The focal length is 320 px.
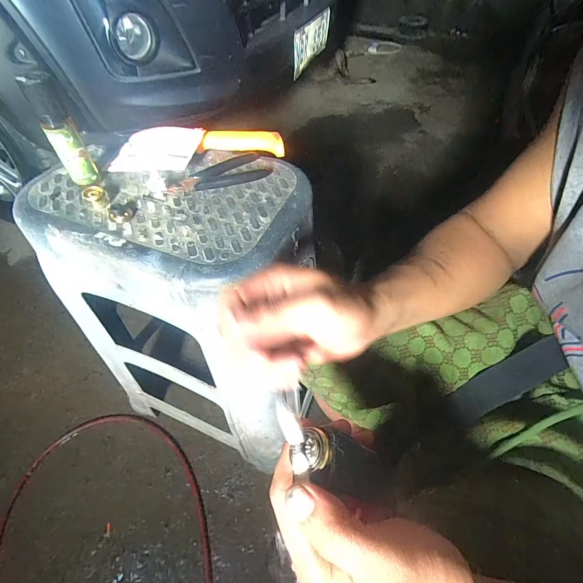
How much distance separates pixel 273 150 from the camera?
41.2 cm

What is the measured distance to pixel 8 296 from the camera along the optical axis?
3.313 ft

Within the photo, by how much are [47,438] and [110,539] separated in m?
0.29

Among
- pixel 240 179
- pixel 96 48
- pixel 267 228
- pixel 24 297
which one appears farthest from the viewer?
pixel 24 297

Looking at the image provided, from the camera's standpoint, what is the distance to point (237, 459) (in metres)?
0.73

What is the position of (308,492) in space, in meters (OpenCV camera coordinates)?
(0.009, 0.099, 0.156)

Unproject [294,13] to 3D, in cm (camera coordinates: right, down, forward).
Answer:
(1.1, -89.5, 102.2)

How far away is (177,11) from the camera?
0.65m

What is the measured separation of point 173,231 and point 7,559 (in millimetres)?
761

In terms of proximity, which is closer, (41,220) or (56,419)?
(41,220)

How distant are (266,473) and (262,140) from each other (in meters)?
0.67

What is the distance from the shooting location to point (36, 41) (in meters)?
0.62

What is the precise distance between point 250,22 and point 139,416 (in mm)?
1099

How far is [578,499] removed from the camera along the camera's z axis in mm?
242

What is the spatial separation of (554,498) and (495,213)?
0.25 meters

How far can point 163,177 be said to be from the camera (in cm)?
38.4

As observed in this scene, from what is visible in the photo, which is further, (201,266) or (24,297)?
(24,297)

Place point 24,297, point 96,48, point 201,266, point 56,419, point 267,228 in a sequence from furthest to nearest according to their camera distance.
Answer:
point 24,297
point 56,419
point 96,48
point 267,228
point 201,266

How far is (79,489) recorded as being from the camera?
68.7 cm

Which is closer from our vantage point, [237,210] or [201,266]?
[201,266]

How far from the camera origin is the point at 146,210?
0.36 metres

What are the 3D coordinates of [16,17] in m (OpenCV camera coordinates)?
(-0.511, -0.511, 0.591)

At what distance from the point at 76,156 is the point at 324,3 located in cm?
115.2
